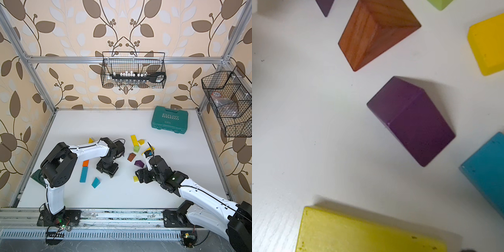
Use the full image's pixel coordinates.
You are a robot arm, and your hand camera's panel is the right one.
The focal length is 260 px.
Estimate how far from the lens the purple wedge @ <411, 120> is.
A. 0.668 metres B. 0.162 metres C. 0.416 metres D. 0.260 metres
B
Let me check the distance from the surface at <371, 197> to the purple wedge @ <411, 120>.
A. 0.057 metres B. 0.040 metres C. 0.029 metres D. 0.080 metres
A
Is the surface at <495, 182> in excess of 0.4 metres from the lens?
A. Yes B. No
B
